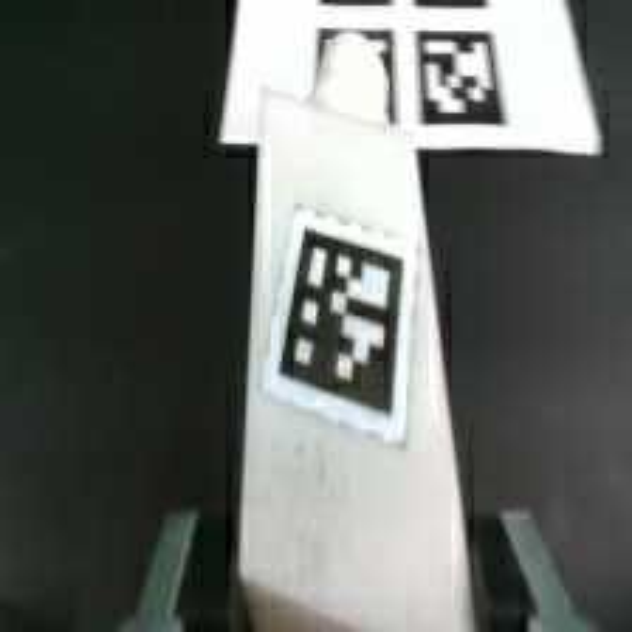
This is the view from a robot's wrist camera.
Measured from the camera, the farther of the point at (105, 455) and the point at (593, 150) is the point at (593, 150).
From the lens, the point at (91, 77) is about 272 millimetres away.
The point at (461, 148) sits 250 millimetres from the camera.
The point at (88, 74) appears at a camera distance of 274 millimetres.
